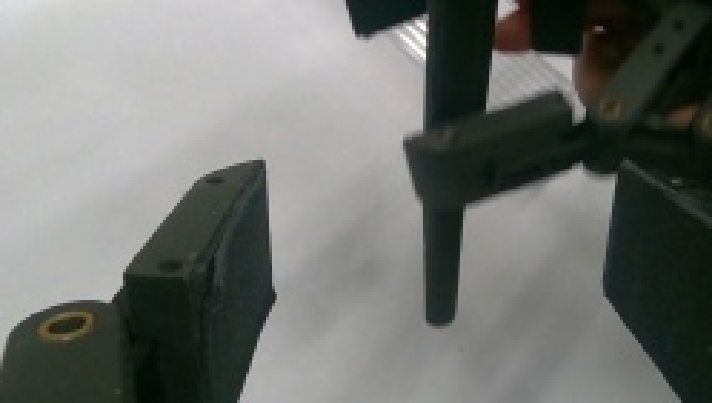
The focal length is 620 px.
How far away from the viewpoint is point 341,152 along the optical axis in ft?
1.03

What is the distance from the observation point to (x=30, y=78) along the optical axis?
0.27 metres

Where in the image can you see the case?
[456,84]

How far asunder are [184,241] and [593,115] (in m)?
0.11

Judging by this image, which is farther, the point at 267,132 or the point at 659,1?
the point at 267,132

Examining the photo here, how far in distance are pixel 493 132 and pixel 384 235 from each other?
160mm

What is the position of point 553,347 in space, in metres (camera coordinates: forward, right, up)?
(0.302, 0.097, -0.072)

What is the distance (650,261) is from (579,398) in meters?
0.22

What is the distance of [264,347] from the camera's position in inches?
9.81

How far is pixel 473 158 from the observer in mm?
145

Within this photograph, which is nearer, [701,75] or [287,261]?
[701,75]

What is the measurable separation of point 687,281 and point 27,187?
24.1cm

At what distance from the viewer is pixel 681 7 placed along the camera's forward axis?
6.17 inches

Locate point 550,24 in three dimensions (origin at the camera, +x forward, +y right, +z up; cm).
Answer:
(20.9, 6.6, 6.0)

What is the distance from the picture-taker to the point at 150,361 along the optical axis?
72 mm

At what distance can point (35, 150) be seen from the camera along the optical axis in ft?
0.85

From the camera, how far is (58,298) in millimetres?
231

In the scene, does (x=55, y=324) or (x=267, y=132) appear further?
(x=267, y=132)
